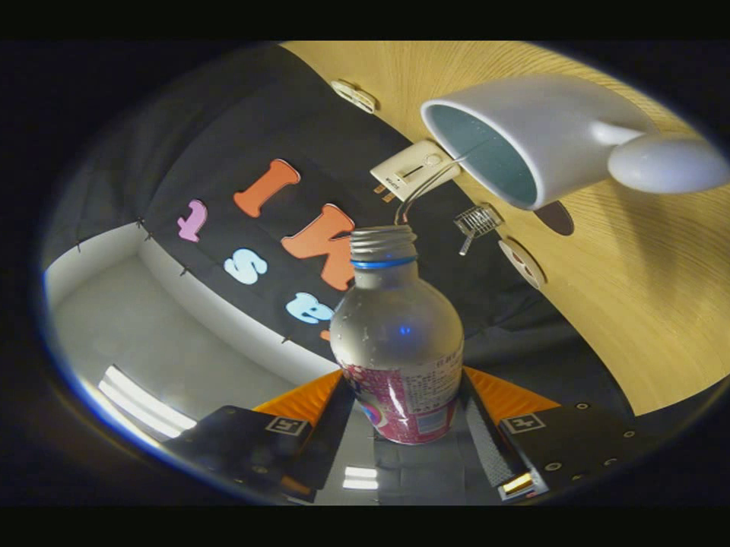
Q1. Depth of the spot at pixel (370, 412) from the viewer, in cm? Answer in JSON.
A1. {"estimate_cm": 11.5}

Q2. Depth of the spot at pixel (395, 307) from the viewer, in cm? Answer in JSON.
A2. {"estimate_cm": 9.5}

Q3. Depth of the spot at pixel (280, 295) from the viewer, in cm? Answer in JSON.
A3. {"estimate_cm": 110.5}

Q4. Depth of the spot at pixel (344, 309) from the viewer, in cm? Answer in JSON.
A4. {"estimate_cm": 10.5}

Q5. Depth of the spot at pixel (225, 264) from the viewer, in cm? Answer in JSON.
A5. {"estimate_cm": 98.0}

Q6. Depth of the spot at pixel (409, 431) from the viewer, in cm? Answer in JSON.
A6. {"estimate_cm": 11.0}

